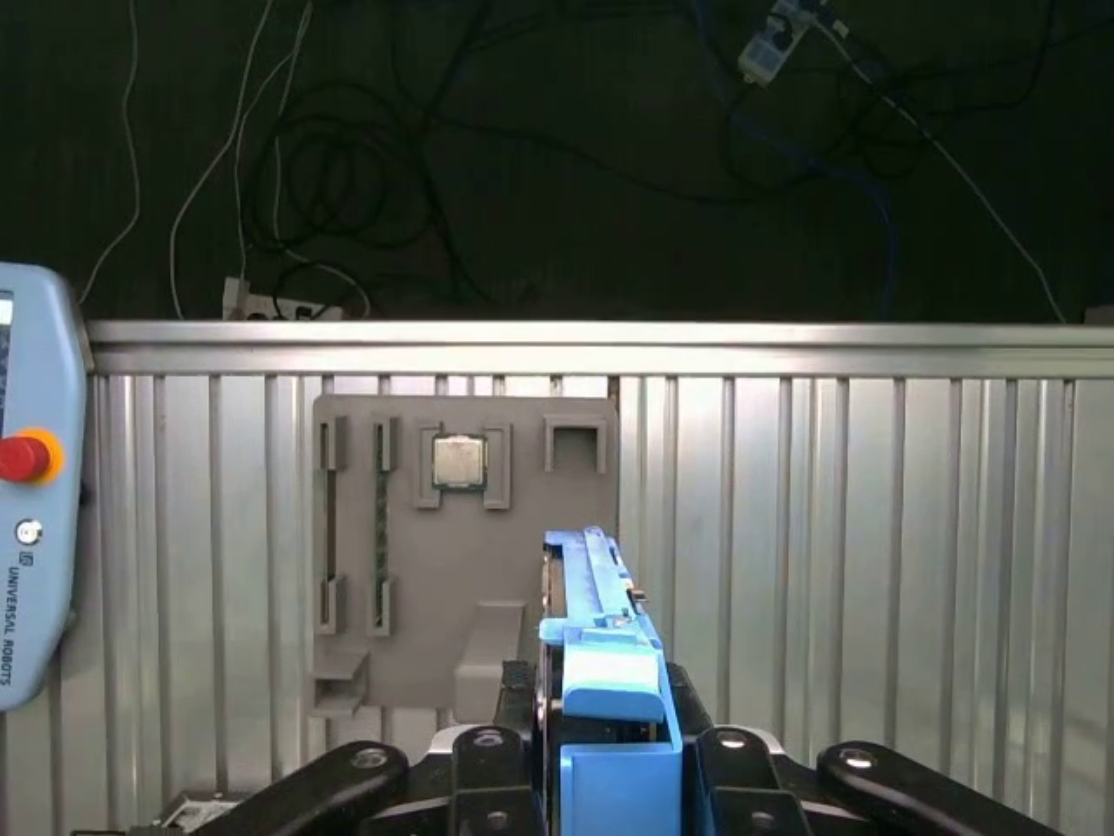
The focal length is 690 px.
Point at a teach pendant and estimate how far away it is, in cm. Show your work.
Pixel: (26, 505)
Edge pixels: (45, 269), (45, 678)
Size in pixels = 678 - 269 = 409 px
Real size ≈ 27.2 cm
Distance = focal length · real size / size in pixels = 690 · 27.2 / 409 = 45.9 cm
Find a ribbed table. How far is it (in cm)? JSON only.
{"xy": [871, 556], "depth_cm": 48.3}
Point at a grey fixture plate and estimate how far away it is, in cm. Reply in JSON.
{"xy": [463, 556], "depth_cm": 47.3}
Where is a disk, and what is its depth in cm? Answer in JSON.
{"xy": [589, 600], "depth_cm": 16.6}
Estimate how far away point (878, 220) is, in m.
1.305
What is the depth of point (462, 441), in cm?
45.9
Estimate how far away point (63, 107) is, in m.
1.308
